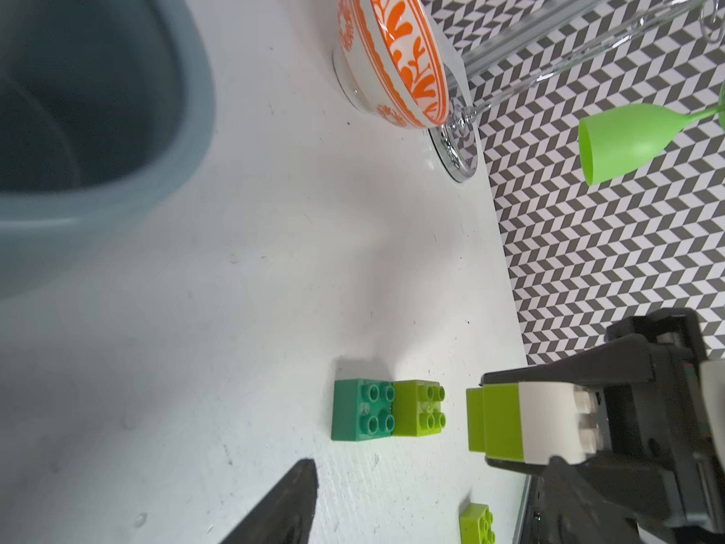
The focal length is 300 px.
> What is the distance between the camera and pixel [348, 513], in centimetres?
17.2
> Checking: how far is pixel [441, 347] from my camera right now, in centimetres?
30.1
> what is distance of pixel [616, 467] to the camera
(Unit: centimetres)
10.8
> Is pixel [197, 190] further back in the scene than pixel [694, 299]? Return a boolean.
false
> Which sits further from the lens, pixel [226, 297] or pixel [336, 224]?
pixel [336, 224]
